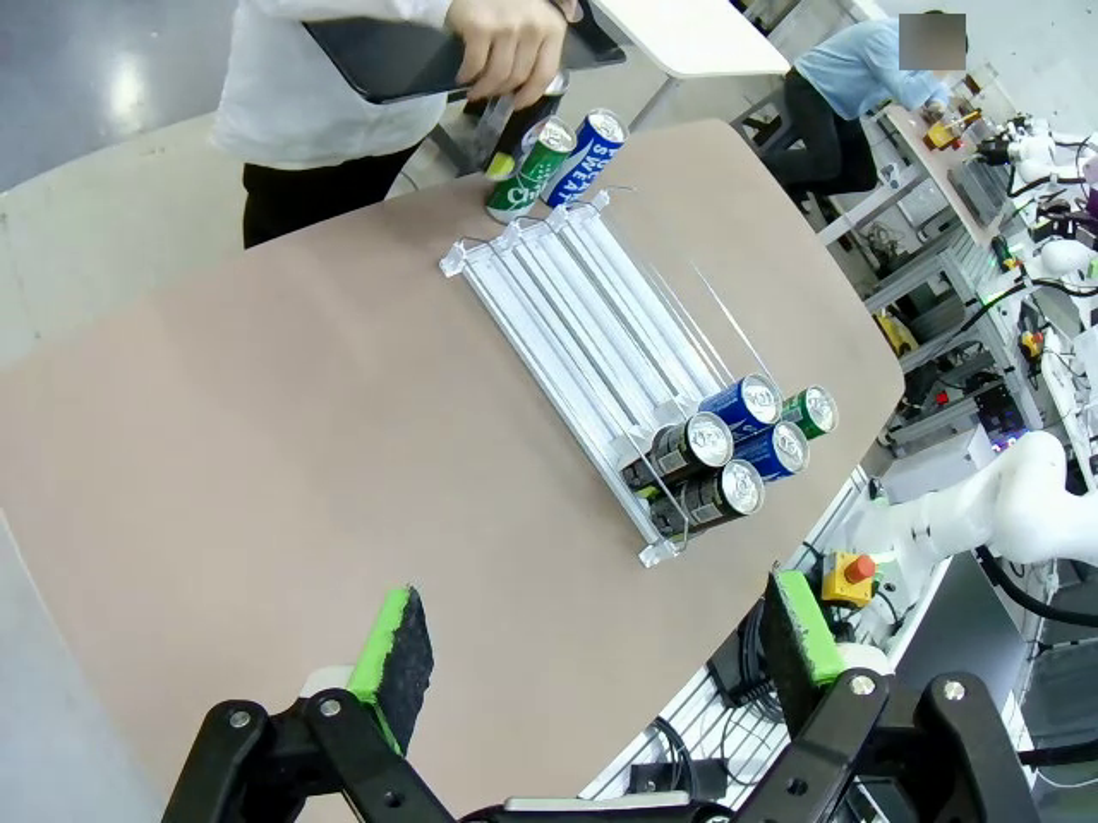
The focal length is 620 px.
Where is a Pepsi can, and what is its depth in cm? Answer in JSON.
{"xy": [748, 403], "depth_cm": 55.6}
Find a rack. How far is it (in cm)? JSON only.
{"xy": [592, 318], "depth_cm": 68.4}
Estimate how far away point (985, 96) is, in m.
3.02
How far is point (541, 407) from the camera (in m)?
0.62
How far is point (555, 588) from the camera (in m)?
0.56
